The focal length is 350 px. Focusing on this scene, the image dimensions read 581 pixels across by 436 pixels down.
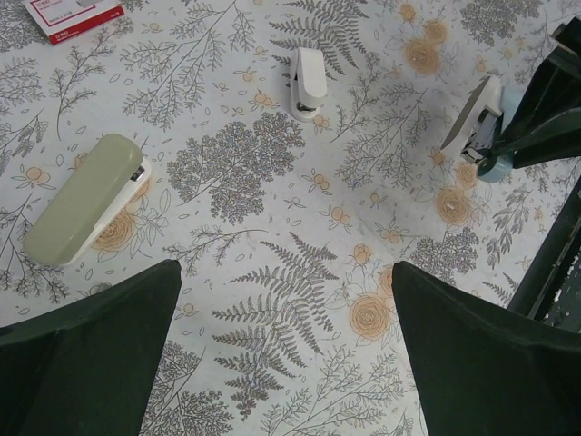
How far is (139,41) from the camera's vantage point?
0.32 m

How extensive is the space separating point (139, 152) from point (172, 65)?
115mm

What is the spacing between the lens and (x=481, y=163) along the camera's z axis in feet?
1.02

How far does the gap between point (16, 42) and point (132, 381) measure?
1.089ft

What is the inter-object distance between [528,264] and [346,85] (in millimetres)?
272

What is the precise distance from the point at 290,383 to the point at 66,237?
20.5cm

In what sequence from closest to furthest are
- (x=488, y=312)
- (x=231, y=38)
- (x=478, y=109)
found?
(x=488, y=312) → (x=478, y=109) → (x=231, y=38)

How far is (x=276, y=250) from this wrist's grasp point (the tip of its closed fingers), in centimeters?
16.6

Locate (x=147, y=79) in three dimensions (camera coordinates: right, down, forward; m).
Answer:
(-0.131, -0.129, 0.316)

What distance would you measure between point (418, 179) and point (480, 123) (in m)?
0.08

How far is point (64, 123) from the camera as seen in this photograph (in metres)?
0.29

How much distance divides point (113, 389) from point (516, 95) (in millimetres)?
388

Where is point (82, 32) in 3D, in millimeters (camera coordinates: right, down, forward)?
(-186, -168, 308)

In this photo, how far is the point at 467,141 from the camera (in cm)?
31.2

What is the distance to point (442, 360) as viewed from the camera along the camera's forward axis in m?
0.10

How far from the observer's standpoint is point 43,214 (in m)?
0.24

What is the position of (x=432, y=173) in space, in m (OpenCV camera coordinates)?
(0.146, -0.052, 0.368)

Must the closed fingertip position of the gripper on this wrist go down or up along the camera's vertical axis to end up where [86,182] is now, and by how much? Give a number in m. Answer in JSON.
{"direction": "up", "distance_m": 0.047}

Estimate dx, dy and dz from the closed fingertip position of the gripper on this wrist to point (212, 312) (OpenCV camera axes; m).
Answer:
(-0.062, 0.055, 0.143)

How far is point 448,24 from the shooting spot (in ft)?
1.35

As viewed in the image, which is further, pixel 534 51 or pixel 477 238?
pixel 534 51

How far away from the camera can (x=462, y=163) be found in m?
0.38

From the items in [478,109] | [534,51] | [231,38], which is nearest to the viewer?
[478,109]

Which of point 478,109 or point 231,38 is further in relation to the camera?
point 231,38

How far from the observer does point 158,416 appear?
269mm

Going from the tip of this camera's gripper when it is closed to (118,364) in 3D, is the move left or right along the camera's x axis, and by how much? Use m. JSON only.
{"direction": "left", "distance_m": 0.045}

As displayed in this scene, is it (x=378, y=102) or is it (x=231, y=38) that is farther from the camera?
(x=378, y=102)
